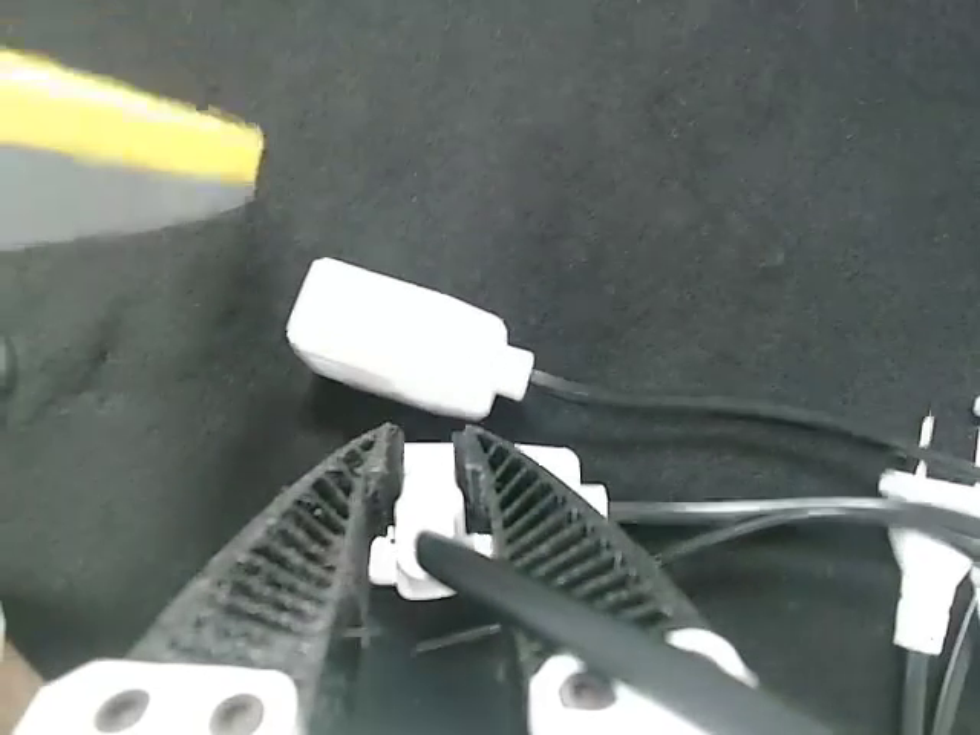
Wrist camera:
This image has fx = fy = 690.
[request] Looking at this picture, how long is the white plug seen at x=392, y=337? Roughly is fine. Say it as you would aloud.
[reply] six centimetres
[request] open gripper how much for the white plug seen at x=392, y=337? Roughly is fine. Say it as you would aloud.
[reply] three centimetres
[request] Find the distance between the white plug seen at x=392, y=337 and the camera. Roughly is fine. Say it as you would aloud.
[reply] sixteen centimetres
